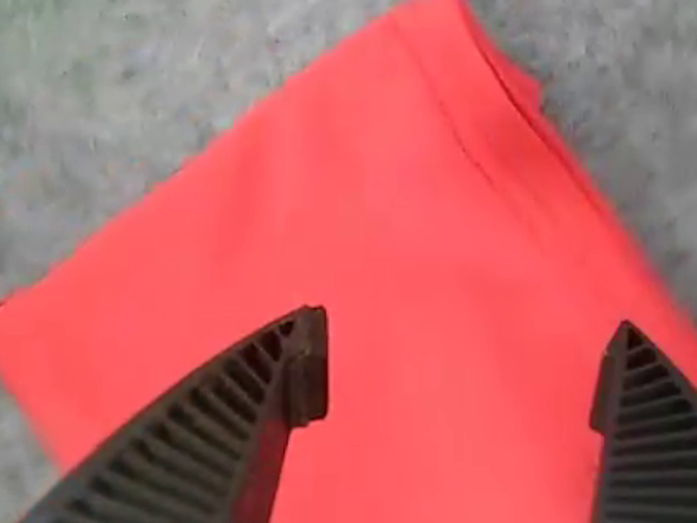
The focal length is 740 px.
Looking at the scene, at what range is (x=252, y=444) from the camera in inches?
3.95

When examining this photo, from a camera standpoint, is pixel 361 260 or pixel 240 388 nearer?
pixel 240 388

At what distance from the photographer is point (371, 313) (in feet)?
0.75

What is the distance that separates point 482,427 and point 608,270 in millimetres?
61

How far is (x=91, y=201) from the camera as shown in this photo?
0.23m

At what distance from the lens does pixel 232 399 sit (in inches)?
4.36

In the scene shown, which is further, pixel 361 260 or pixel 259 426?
pixel 361 260

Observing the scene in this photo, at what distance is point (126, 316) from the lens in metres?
0.23

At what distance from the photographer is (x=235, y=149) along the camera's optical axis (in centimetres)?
22.4

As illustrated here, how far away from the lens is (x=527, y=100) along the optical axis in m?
0.21

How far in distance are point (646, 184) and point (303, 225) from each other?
0.10m

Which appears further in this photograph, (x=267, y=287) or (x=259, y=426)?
(x=267, y=287)

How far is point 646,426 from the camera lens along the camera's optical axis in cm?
10.1

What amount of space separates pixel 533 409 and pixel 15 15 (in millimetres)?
195

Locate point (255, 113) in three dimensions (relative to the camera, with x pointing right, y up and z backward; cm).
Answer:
(-2.8, 4.4, -22.2)

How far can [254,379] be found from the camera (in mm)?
115

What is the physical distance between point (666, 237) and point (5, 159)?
19.9 cm

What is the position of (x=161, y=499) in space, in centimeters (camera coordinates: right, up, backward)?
(-2.1, -2.7, -9.0)

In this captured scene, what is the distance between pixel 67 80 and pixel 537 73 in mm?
140

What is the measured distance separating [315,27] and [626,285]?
0.394 feet

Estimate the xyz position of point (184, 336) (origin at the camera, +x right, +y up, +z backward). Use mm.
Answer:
(-50, -23, -232)
